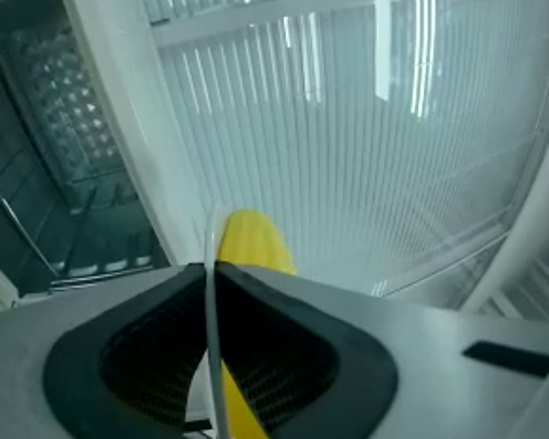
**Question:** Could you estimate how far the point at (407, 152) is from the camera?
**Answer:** Estimated at 68 cm.

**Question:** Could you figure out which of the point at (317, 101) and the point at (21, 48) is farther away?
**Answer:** The point at (317, 101) lies farther out.

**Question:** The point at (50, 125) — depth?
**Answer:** Somewhere near 35 cm.

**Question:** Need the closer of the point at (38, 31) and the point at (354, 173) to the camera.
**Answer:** I'd say the point at (38, 31).

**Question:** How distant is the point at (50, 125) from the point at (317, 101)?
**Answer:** Roughly 47 cm in a straight line.

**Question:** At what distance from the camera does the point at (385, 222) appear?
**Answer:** The camera is 85 cm from the point at (385, 222).

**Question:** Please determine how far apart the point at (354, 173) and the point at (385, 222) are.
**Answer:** Just about 25 cm.

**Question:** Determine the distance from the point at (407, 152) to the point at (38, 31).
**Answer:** Looks like 78 cm.

